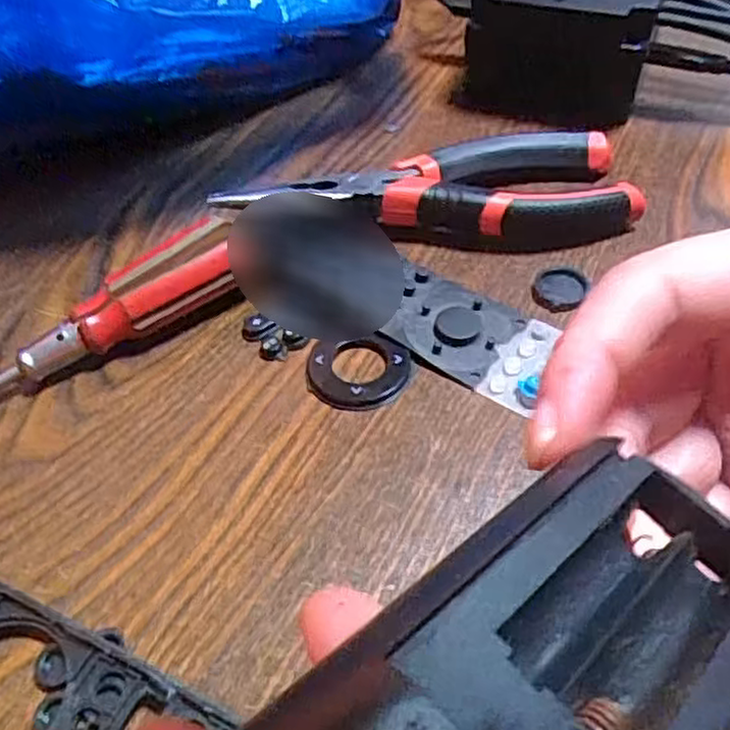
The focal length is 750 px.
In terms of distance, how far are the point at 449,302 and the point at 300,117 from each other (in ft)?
0.448

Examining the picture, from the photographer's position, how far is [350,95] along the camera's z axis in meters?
0.351

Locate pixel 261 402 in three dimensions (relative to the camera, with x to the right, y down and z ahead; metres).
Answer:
(-0.033, 0.012, 0.240)

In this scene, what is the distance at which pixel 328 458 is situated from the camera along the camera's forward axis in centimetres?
22.4

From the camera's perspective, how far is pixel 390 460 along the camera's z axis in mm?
223

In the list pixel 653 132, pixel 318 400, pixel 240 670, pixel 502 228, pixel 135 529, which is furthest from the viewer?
pixel 653 132

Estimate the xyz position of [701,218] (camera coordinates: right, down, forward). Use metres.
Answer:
(0.129, -0.056, 0.285)

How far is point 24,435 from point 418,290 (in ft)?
0.455

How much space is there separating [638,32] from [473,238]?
0.376ft

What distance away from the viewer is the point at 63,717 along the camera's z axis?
0.174m

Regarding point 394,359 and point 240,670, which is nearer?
point 240,670

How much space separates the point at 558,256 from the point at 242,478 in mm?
141

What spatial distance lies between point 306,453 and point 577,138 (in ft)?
0.557

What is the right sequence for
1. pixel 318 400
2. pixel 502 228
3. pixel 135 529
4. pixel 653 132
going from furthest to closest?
pixel 653 132
pixel 502 228
pixel 318 400
pixel 135 529

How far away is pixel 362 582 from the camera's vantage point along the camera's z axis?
0.651ft

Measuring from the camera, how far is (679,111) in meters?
0.329

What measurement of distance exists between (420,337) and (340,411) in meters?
0.038

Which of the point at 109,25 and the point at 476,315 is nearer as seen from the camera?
the point at 476,315

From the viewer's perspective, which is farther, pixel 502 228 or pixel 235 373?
pixel 502 228

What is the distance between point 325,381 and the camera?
0.239m

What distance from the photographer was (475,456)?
0.222m

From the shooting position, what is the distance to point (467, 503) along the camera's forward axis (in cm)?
21.2

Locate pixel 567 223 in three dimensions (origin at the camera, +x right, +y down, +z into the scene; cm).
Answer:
(7.4, -5.2, 27.3)
